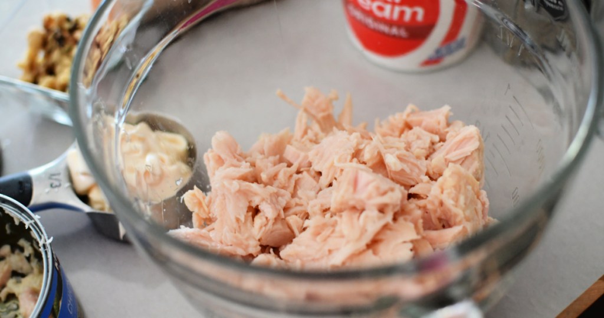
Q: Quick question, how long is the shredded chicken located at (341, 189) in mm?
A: About 135 mm.
